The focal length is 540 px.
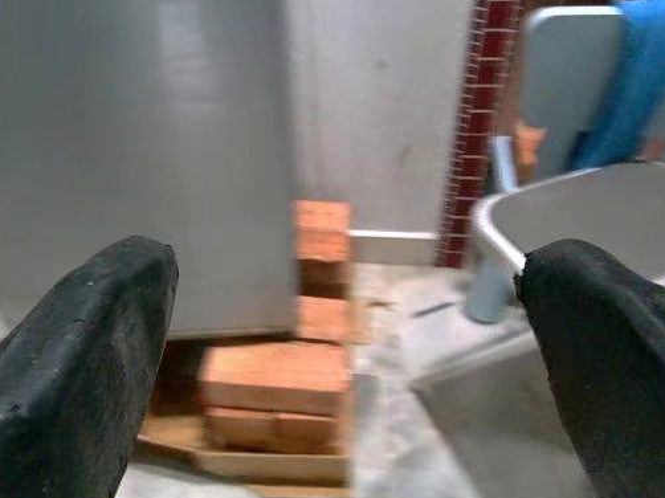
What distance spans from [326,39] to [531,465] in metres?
0.800

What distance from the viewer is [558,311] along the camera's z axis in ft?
0.298

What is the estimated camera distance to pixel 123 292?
7.4 cm

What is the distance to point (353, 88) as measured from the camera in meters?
0.996

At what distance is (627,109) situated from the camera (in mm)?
768

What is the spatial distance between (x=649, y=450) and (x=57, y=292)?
0.263ft

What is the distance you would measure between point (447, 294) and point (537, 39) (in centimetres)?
58.4

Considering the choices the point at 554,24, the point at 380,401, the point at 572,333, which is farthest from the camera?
the point at 380,401

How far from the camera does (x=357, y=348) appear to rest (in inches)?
41.67

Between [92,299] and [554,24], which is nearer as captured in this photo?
[92,299]

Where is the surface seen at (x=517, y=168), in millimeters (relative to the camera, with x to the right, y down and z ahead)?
(343, -150, 1005)

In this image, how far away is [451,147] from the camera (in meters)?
1.064

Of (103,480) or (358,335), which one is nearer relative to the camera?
(103,480)

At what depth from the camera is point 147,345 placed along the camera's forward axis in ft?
0.277

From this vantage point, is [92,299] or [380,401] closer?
[92,299]

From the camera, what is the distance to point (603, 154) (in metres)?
0.827

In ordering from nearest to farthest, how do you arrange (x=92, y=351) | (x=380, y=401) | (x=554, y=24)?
(x=92, y=351) < (x=554, y=24) < (x=380, y=401)

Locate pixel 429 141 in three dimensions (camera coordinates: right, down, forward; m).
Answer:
(0.192, -0.216, 1.063)

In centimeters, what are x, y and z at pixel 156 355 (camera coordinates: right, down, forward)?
(-3.1, 1.8, 9.2)

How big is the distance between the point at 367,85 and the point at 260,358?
0.535m

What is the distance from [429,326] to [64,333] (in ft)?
3.545

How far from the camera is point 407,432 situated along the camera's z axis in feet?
3.033

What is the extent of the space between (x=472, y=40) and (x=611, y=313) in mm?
955
